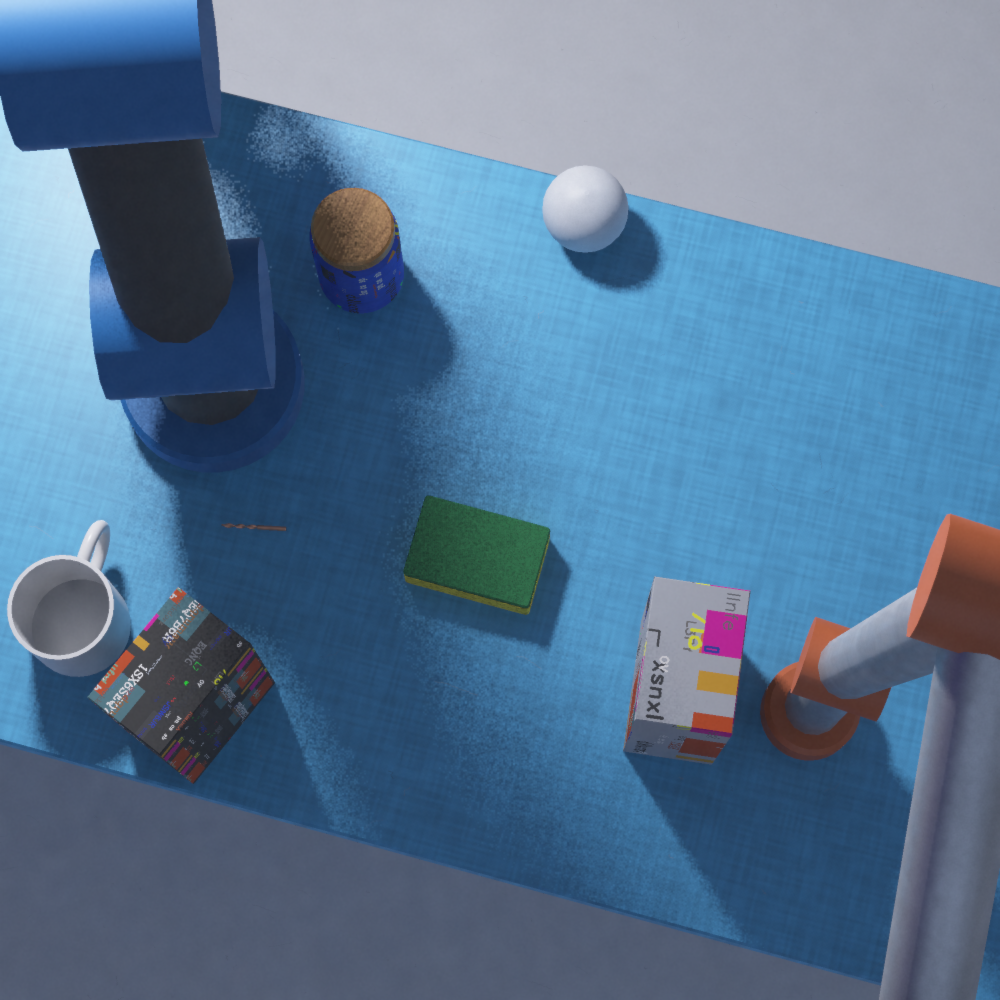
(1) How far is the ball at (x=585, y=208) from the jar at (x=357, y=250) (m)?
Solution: 0.18
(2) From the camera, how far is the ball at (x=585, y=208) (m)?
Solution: 1.70
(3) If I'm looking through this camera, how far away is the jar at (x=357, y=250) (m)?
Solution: 1.65
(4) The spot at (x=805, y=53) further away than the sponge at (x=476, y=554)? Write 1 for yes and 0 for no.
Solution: 1
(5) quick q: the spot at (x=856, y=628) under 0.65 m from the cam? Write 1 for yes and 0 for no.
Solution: 0
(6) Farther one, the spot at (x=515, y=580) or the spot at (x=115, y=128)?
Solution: spot at (x=515, y=580)
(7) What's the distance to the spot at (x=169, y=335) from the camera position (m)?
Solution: 1.52
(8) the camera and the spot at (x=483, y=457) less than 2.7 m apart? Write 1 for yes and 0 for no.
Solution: 1
